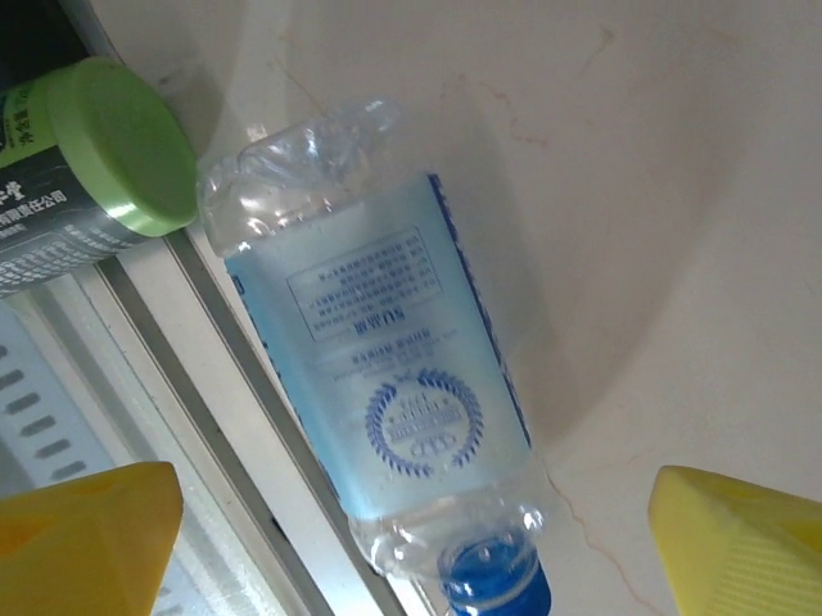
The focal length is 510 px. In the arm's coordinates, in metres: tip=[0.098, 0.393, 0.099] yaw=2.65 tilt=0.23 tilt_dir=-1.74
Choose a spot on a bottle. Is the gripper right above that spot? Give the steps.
Bottle: pixel (387, 386)
Going straight down, the gripper lands at: (424, 419)
Error right in the picture ~ -0.009 m
Error up in the picture ~ 0.009 m
Picture right, in the arm's axes = (cos(yaw), sin(yaw)) = (cos(2.65), sin(2.65)) = (-0.882, 0.472)
Picture up, in the arm's axes = (-sin(yaw), cos(yaw)) = (-0.472, -0.882)
Move = error right * picture right + error up * picture up = -0.009 * (-0.882, 0.472) + 0.009 * (-0.472, -0.882) = (0.004, -0.012) m
Target = tip + move = (0.098, 0.393) + (0.004, -0.012) = (0.102, 0.381) m
Distance to move = sqrt(0.004**2 + (-0.012)**2) = 0.013 m
Lined up (within 0.02 m)? 0.013 < 0.02, so yes
